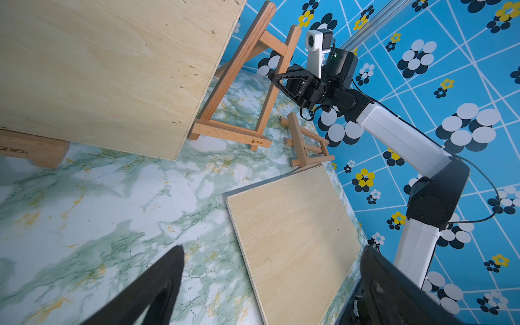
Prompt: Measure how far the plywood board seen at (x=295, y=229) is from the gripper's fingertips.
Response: I'd put it at 16.4 inches.

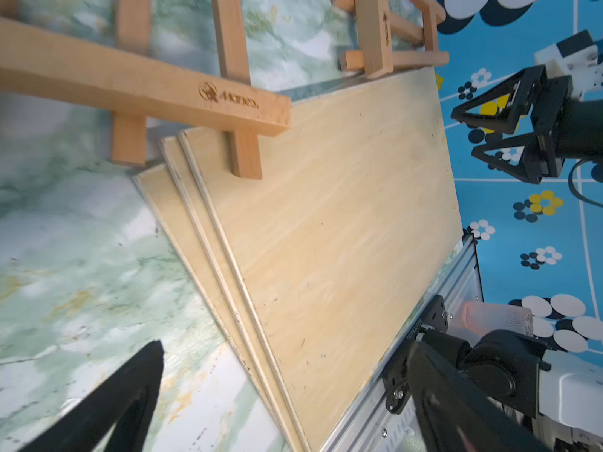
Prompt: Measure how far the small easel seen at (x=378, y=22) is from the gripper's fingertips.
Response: I'd put it at 13.9 inches.

